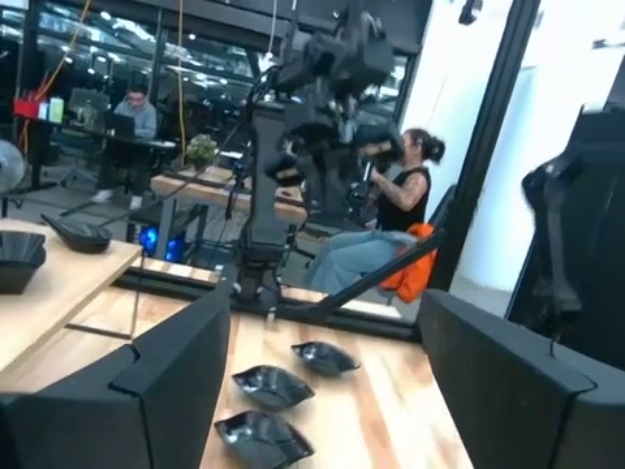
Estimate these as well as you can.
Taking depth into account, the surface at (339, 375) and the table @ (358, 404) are 0.07 m apart.
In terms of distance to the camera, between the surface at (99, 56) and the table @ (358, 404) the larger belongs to the surface at (99, 56).
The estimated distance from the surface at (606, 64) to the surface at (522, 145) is 0.85 m.
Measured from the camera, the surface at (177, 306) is 0.76 m away.
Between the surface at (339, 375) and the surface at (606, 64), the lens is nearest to the surface at (339, 375).
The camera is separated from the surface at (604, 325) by 2.44 m.
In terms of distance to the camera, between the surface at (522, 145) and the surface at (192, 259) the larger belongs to the surface at (522, 145).
